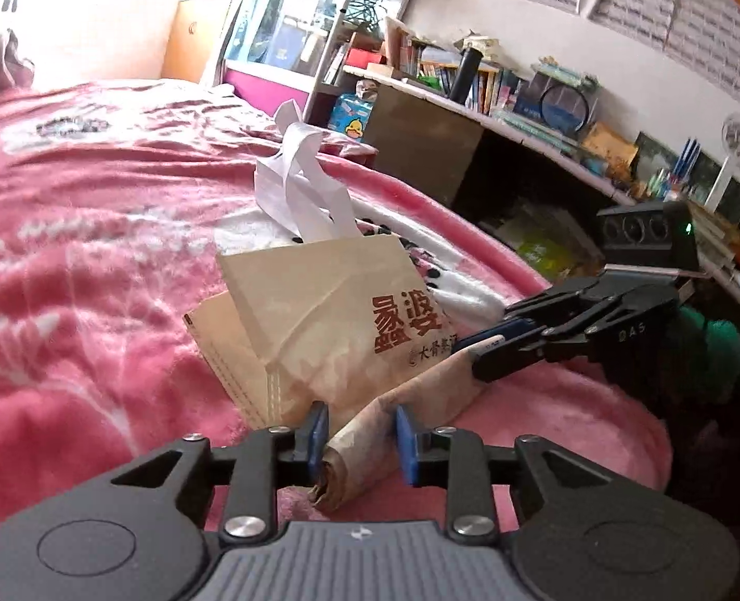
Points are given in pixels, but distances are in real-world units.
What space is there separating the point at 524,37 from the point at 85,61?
3033 millimetres

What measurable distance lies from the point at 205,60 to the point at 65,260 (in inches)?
111.48

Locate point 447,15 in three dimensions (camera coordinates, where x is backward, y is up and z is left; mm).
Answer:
(-1365, 1270, -351)

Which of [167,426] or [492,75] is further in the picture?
[492,75]

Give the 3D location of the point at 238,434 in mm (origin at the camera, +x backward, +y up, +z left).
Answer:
(-137, -51, 50)

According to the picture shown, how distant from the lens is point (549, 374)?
0.25 metres

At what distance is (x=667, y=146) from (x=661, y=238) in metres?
1.25

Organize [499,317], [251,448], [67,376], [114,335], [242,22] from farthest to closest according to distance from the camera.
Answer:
[242,22] > [499,317] > [114,335] > [67,376] > [251,448]

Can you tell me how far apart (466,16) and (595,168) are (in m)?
0.94

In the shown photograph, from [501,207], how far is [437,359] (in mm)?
1058

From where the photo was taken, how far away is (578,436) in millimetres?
208

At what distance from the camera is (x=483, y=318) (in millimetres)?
270

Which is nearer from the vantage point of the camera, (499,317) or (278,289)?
(278,289)

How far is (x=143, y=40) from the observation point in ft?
7.45

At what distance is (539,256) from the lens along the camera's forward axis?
0.97 meters

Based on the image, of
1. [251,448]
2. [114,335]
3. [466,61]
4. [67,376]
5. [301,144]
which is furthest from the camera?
[466,61]

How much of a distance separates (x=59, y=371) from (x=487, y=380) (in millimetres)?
218

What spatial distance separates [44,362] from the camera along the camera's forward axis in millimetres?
120

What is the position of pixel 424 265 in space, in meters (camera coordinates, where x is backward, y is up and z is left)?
(-0.297, 0.027, -0.042)

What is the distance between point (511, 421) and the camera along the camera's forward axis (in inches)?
7.89

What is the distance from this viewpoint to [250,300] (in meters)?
0.16

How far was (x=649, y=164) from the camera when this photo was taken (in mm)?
1017

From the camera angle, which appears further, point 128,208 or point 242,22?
point 242,22
